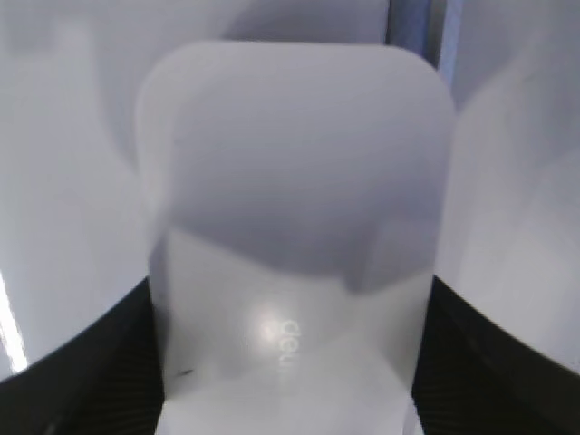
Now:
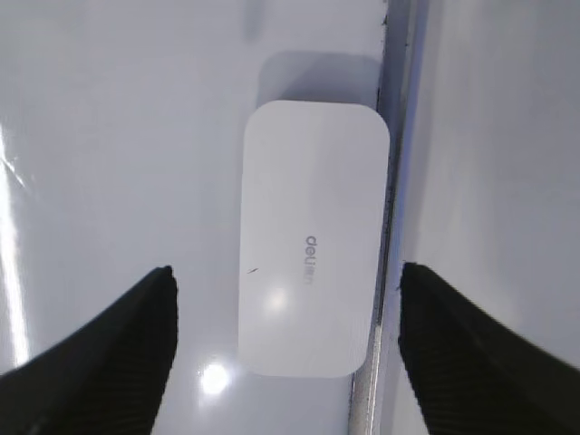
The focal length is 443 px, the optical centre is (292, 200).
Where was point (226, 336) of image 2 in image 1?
hidden
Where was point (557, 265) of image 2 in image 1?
out of view
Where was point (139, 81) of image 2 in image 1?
out of view
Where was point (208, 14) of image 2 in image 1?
out of view
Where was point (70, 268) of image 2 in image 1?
out of view
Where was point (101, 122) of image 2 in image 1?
out of view
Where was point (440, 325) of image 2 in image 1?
on the gripper
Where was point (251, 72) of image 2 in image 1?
out of view
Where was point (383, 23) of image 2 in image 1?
out of view
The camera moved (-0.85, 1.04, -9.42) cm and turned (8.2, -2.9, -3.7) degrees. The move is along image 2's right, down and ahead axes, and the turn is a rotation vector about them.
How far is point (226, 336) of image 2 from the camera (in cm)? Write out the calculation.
Match in image 1: hidden, so can't triangulate
Depth by eye ≈ 24.8 cm
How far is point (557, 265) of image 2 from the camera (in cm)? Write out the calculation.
Match in image 1: out of view, so can't triangulate
Depth by eye ≈ 24.3 cm
